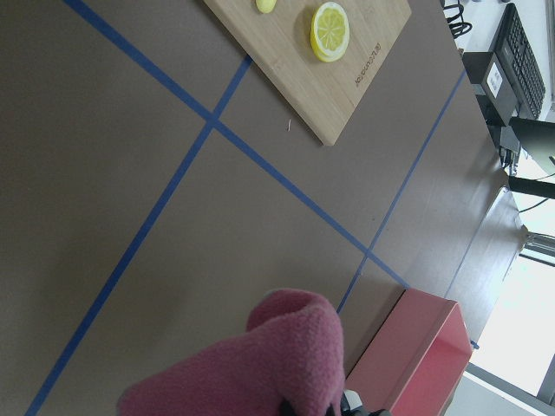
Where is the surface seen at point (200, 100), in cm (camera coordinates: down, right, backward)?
(-11.1, -7.9, -41.1)

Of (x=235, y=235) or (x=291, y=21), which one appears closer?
(x=291, y=21)

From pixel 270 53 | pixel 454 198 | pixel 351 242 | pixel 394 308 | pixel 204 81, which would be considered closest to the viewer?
pixel 204 81

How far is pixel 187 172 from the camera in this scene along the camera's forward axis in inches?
16.65

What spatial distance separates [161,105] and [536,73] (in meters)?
1.18

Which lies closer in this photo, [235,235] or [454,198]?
[235,235]

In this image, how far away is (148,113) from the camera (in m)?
0.38

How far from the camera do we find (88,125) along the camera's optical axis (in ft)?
1.14

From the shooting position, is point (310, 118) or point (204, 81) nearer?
point (204, 81)

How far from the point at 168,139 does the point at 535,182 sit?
1009 mm

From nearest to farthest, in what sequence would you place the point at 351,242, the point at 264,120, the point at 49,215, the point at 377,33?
the point at 49,215, the point at 264,120, the point at 377,33, the point at 351,242

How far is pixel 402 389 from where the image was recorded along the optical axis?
0.70 m

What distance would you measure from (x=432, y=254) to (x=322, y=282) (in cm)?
35.7

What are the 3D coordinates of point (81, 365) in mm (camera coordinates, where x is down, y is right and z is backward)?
(154, -195, -399)

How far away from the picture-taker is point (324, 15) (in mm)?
448

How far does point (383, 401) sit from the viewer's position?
0.70 meters

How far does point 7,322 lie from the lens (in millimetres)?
344

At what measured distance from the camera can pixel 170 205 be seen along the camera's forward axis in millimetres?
419

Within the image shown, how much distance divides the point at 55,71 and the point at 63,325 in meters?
0.23

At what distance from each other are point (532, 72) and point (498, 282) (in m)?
0.62

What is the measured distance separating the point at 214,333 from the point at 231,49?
0.34m

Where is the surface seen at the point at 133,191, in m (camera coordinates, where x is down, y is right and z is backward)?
(-0.019, -0.139, -0.389)

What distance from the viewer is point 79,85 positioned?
0.33 m
